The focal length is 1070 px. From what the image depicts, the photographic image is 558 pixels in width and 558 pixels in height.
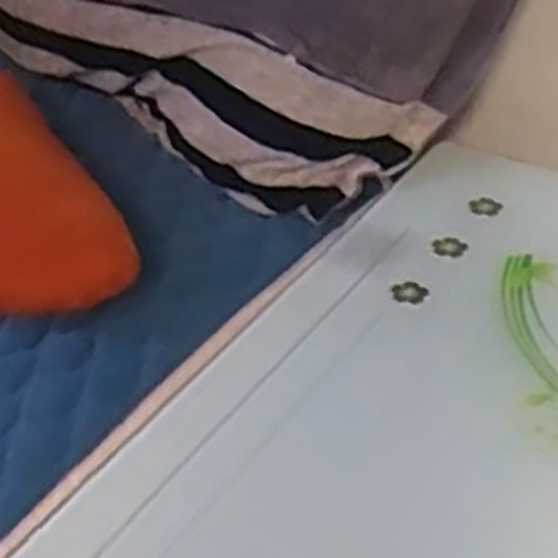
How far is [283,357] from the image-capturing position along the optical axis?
2.407ft

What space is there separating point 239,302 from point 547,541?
0.31 meters

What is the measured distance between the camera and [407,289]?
2.523ft

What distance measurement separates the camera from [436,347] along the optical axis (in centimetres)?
72.1

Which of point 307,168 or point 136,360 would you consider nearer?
point 136,360

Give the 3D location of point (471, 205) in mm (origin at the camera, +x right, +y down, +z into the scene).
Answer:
(153, -58, 840)

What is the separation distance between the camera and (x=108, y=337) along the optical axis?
30.30 inches

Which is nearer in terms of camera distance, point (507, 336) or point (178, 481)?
point (178, 481)

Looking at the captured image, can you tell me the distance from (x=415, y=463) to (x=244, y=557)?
11.7 cm

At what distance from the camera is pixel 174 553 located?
1.966ft

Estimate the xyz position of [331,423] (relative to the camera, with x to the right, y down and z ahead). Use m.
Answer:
(0.033, 0.090, 0.671)

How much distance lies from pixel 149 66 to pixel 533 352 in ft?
1.39

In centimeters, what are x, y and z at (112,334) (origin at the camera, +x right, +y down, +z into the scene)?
(-11.7, 3.9, 77.2)

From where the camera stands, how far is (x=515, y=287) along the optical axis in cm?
76.1

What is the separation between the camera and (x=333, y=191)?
34.22 inches

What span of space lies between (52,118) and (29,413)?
382 mm

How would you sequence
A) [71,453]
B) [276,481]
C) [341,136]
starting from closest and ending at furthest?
[276,481] < [71,453] < [341,136]

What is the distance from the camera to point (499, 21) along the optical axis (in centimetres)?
81.8

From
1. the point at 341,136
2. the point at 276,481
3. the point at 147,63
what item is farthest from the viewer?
the point at 147,63

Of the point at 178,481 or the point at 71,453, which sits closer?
the point at 178,481

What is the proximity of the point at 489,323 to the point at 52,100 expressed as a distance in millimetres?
528

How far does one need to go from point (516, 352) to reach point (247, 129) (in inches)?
11.51

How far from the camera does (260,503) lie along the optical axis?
61.7cm
